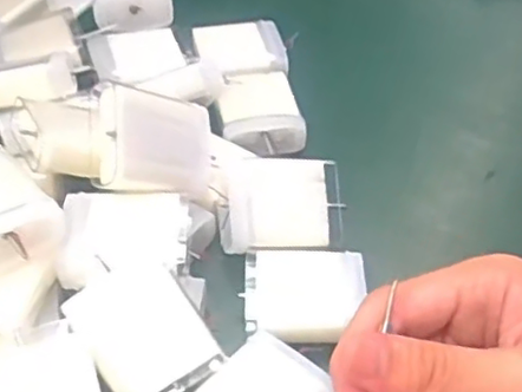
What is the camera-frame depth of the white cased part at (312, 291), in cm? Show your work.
Edge pixels: (243, 294), (366, 294)
Physical span parallel to the image plane ≈ 5.3 cm
Apparent span = 366 - 243 = 123 px
Focal length ≈ 750 px
Distance from the camera = focal length * physical span / apparent span = 750 * 5.3 / 123 = 32.3 cm
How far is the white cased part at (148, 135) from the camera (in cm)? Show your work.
Edge pixels: (135, 88), (135, 192)
Physical span parallel to the image plane ≈ 4.4 cm
Apparent span = 192 - 88 = 104 px
Distance from the camera = focal length * physical span / apparent span = 750 * 4.4 / 104 = 31.7 cm
